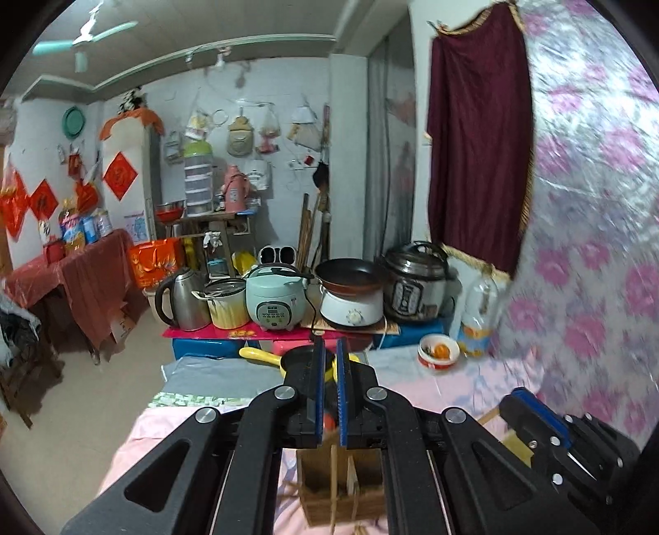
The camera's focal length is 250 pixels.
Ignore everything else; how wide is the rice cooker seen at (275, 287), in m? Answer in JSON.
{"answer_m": 0.201}
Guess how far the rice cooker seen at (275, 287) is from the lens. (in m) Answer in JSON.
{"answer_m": 0.793}
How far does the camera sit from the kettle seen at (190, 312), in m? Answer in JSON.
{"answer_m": 0.825}
